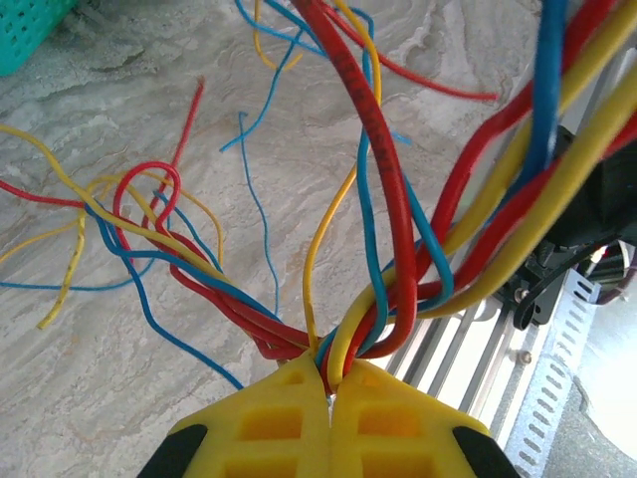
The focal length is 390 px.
### Is the distance from the camera to the table located at x=90, y=398 smaller than the distance from the camera to pixel x=92, y=111? Yes or no?
yes

### Please tell me the depth of pixel x=375, y=121 as seen from the camera. Use mm. A rough figure will do.
approximately 69 millimeters

### What's farther from the viewpoint: pixel x=180, y=363 or pixel x=541, y=241?
pixel x=541, y=241

### distance from camera to pixel x=146, y=75 (mm)? A rough figure will do.
approximately 283 millimeters

### Farther one, pixel x=440, y=378 or pixel x=48, y=257?
pixel x=440, y=378

### how far is it the table located at x=90, y=398 to pixel x=440, y=378
Use mm. A rough figure will do.
approximately 240 millimeters

### How much is the distance from pixel x=48, y=257 to pixel x=180, y=363 (mm)? A rough figure will do.
approximately 105 millimeters

